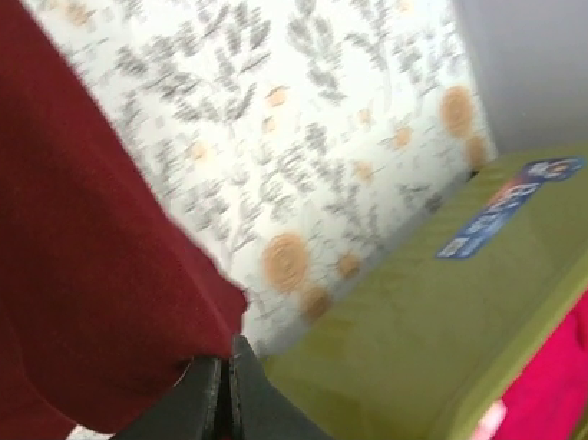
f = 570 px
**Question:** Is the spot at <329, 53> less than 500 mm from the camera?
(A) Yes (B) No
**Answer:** A

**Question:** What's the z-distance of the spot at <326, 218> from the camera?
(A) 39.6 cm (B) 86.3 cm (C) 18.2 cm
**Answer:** A

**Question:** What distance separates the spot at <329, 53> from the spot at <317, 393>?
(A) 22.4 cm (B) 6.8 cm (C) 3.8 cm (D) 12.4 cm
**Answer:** A

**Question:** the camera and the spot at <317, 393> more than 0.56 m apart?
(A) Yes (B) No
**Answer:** B

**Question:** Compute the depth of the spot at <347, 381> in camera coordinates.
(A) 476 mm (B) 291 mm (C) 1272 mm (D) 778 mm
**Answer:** B

